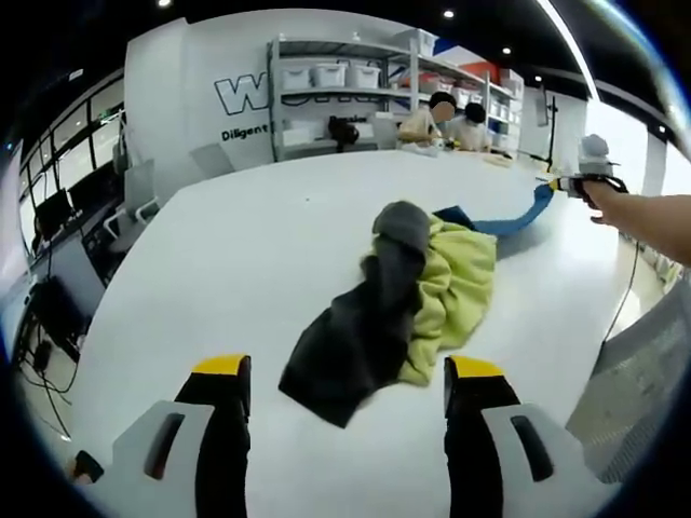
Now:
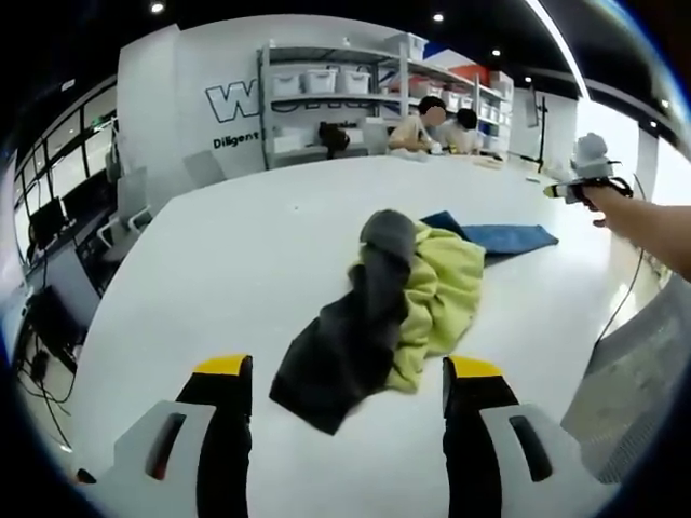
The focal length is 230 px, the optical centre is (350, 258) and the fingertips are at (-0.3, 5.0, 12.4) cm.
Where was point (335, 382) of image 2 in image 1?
[346, 374]
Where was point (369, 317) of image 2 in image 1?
[383, 308]
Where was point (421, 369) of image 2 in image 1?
[434, 362]
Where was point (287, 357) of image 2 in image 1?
[298, 348]
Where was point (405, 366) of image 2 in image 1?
[418, 358]
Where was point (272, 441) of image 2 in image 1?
[281, 434]
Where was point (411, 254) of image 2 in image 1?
[425, 245]
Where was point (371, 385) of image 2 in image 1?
[384, 378]
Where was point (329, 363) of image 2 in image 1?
[342, 354]
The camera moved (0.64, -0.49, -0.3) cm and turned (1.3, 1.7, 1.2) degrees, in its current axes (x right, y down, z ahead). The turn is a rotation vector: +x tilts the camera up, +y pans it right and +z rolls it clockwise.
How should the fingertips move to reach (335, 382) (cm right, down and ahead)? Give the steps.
Match in image 1: (346, 374)
Lens distortion: too large to triangulate
Estimated depth ≈ 15.7 cm
Right of the camera ≈ -1.2 cm
Down from the camera ≈ 9.5 cm
From the fingertips = (right, down, depth) - fingertips = (-1.2, 9.5, 15.7) - (-0.3, 5.0, 12.4) = (-0.9, 4.5, 3.3) cm
Between the fingers? no
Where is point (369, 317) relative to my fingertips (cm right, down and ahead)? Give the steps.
Match in image 1: (383, 308)
Lens distortion: small
With the camera's turn undone = (383, 308) rotated by (-1.3, -1.7, -1.2) degrees = (377, 313)
Disparity in x = 377 - 369 = 8 px, too small to triangulate
Estimated depth ≈ 18.7 cm
Right of the camera ≈ 1.6 cm
Down from the camera ≈ 5.0 cm
From the fingertips = (right, down, depth) - fingertips = (1.6, 5.0, 18.7) - (-0.3, 5.0, 12.4) = (1.9, 0.0, 6.3) cm
Between the fingers? no
